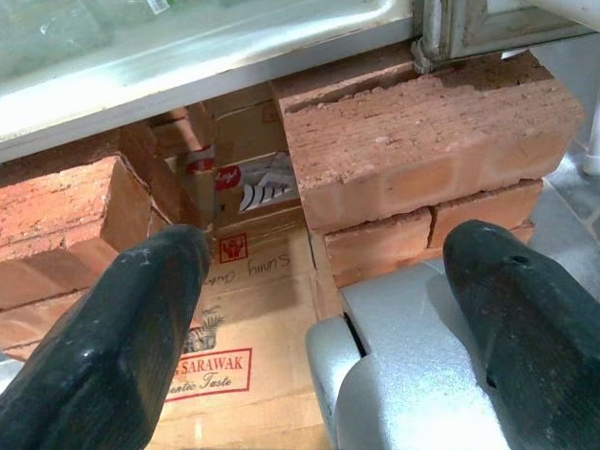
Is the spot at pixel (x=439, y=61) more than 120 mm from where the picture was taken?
yes

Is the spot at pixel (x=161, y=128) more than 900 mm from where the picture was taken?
no

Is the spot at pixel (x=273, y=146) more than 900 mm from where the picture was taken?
no

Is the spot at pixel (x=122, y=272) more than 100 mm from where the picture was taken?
no

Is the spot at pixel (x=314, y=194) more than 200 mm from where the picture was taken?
yes

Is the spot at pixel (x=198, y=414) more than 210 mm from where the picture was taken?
yes

